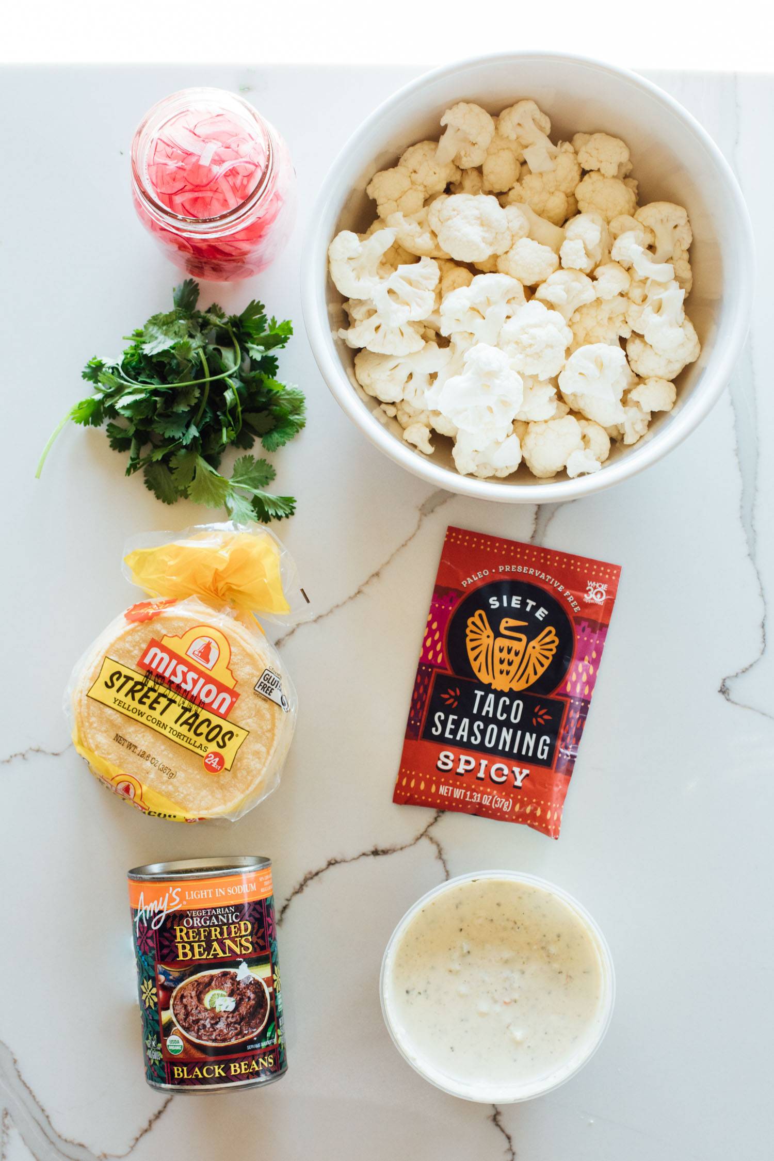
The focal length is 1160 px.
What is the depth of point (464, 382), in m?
0.526
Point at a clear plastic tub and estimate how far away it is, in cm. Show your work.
Position in the image: (542, 1080)
Opposite edges: (400, 1054), (607, 948)
Size in pixels = sqrt((607 - 400)^2 + (1054 - 948)^2) = 233 px
True size: about 11.3 cm
Distance from the camera = focal length * true size / size in pixels = 1160 * 11.3 / 233 = 56.3 cm
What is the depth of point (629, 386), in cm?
54.4
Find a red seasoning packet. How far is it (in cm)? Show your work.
Position in the image: (504, 678)
Opposite edges: (473, 813), (534, 546)
Size in pixels = sqrt((534 - 473)^2 + (813 - 546)^2) = 274 px
True size: about 14.1 cm
Distance from the camera = focal length * true size / size in pixels = 1160 * 14.1 / 274 = 59.7 cm
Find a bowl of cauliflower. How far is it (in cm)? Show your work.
Position in the image: (528, 276)
Opposite edges: (354, 419), (706, 133)
Size in pixels = sqrt((706 - 354)^2 + (419 - 133)^2) = 454 px
True size: about 20.8 cm
Distance from the camera = focal length * true size / size in pixels = 1160 * 20.8 / 454 = 53.1 cm
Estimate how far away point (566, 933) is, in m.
0.574
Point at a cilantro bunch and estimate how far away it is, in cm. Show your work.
Position in the image: (197, 404)
Opposite edges: (130, 337), (295, 506)
Size in pixels = sqrt((295 - 130)^2 + (506 - 337)^2) = 236 px
True size: about 11.7 cm
Distance from the camera = focal length * true size / size in pixels = 1160 * 11.7 / 236 = 57.5 cm
